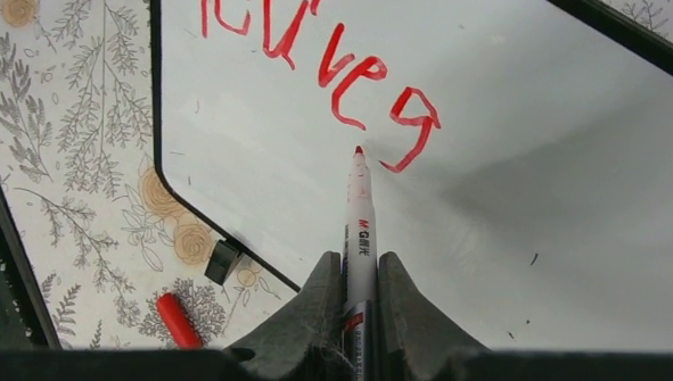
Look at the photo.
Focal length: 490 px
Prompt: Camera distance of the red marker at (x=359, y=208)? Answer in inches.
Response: 6.1

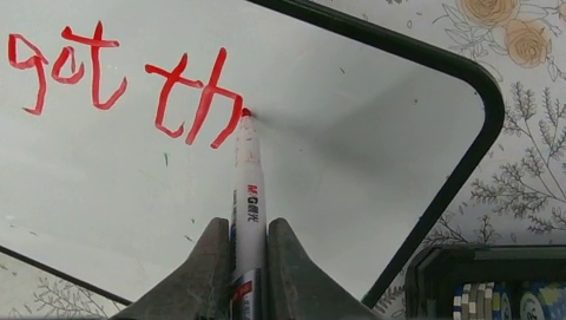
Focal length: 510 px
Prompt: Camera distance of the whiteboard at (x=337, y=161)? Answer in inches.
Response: 7.5

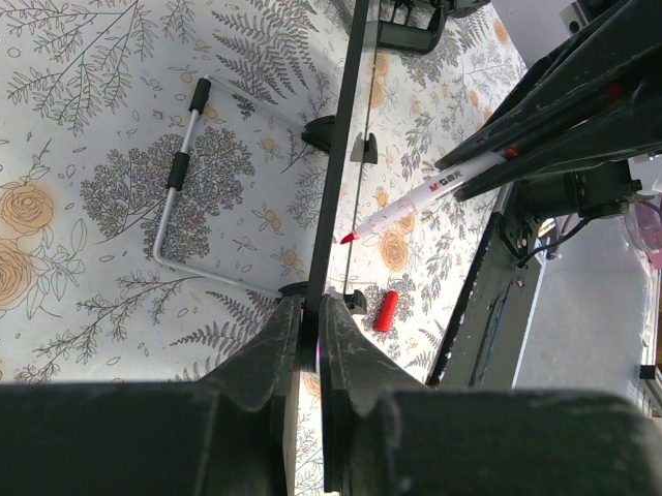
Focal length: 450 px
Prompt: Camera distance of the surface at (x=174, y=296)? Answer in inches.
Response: 11.6

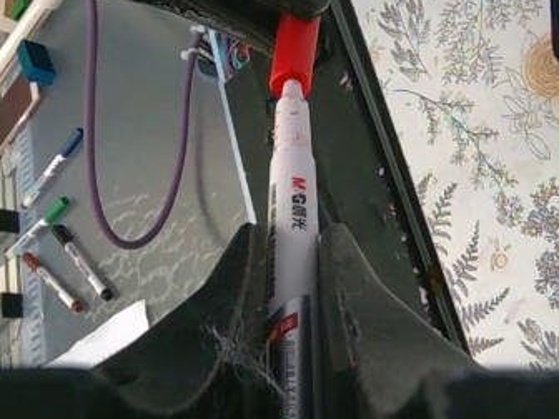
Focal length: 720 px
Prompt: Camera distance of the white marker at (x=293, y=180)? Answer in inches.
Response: 6.0

